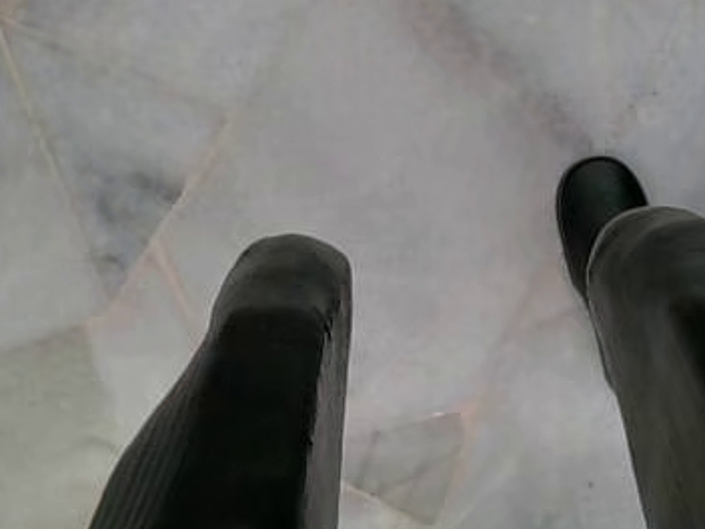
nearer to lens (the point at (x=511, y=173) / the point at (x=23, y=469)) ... The point at (x=511, y=173).
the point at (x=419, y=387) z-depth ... 658 mm.
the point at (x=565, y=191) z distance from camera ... 601 mm.
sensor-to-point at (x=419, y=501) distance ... 671 mm.
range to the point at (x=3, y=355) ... 738 mm.
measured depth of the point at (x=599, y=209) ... 582 mm.
